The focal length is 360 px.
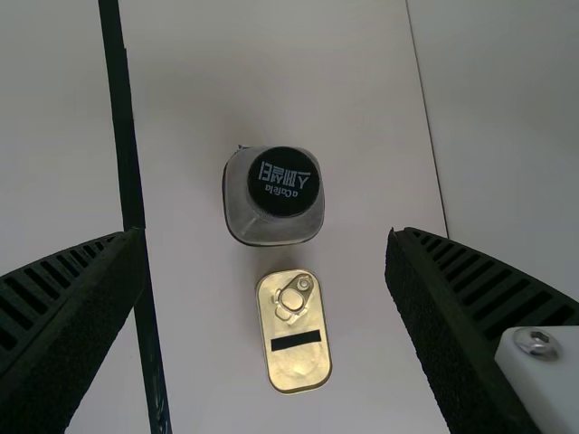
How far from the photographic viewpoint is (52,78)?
33.2cm

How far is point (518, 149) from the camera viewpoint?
0.885ft

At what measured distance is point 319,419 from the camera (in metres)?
0.338

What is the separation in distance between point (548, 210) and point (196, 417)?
337mm

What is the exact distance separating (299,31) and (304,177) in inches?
9.91

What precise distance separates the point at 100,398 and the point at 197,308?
0.372 feet

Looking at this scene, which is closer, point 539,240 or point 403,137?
point 539,240

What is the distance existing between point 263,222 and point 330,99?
210 millimetres

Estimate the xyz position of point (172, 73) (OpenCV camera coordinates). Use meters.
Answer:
(-0.116, -0.141, 0.348)

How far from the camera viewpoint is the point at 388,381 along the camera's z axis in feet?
1.153

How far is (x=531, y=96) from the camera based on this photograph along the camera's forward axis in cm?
25.2

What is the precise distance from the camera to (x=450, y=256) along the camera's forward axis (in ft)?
0.306

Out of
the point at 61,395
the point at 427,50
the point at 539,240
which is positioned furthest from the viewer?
the point at 427,50

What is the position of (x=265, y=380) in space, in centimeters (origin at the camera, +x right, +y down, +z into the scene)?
(-2.3, 15.5, 33.5)

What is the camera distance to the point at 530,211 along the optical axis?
0.268 m

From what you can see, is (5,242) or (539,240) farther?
(5,242)

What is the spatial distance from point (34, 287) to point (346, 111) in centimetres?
33.7

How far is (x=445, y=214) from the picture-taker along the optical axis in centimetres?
37.7

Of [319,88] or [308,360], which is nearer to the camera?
[308,360]

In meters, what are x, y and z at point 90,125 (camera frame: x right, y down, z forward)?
(-0.189, -0.086, 0.333)

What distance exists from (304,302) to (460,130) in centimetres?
21.6

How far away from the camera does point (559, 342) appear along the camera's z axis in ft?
0.198

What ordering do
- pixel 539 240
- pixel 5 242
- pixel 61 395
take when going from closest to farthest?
pixel 61 395, pixel 539 240, pixel 5 242
